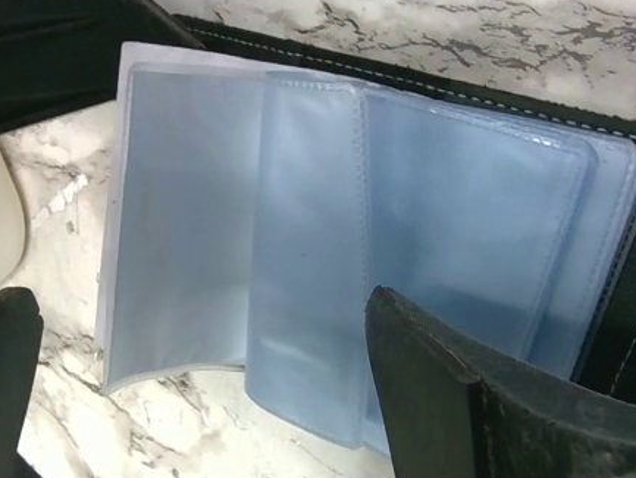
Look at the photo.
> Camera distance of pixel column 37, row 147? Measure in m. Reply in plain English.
Estimated at 0.261 meters.
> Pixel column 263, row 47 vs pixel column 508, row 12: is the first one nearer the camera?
no
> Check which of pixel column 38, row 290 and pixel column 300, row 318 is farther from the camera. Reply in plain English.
Probably pixel column 38, row 290.
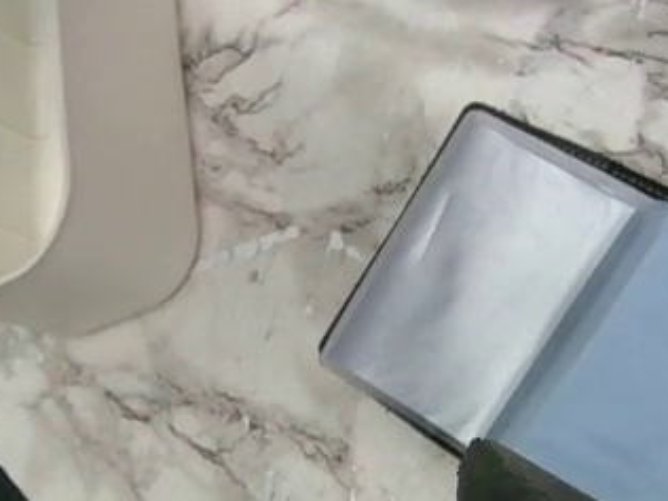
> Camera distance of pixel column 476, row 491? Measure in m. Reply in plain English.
Estimated at 0.140 meters.
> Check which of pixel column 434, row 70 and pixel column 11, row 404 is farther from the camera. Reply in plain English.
Probably pixel column 11, row 404.
